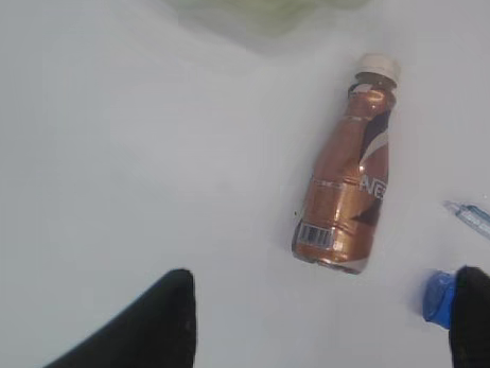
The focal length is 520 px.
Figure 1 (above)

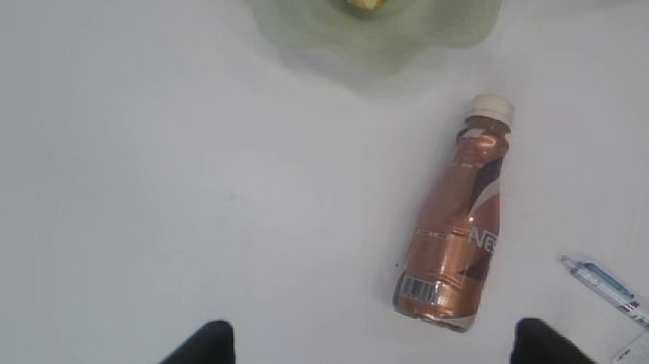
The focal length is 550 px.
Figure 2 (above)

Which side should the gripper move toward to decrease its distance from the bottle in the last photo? Right.
